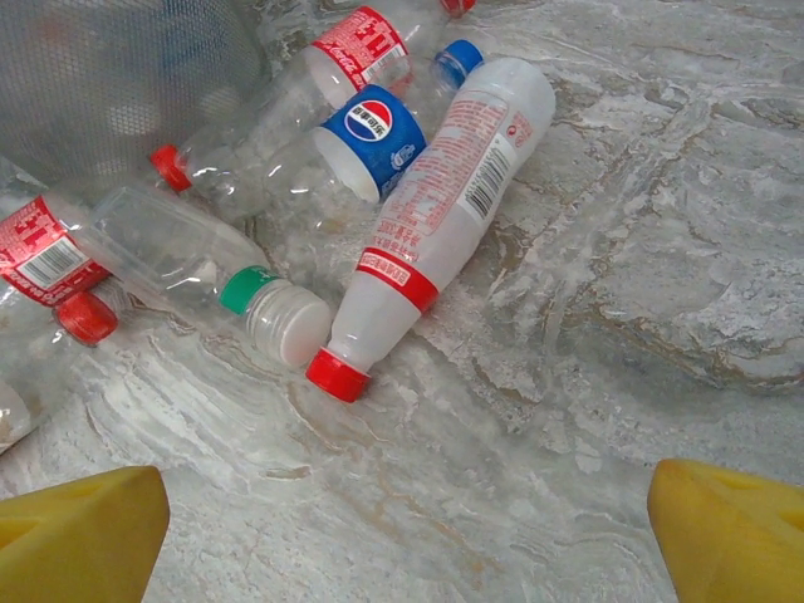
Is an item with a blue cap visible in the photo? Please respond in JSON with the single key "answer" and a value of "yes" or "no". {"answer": "yes"}
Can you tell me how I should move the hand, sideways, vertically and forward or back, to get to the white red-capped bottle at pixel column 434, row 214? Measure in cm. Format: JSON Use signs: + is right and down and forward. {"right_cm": 1.5, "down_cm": -0.6, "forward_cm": 17.4}
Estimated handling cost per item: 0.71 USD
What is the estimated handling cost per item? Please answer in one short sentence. The estimated handling cost is 0.71 USD per item.
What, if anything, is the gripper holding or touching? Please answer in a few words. Nothing; the gripper is empty.
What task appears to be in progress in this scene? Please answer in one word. Collecting
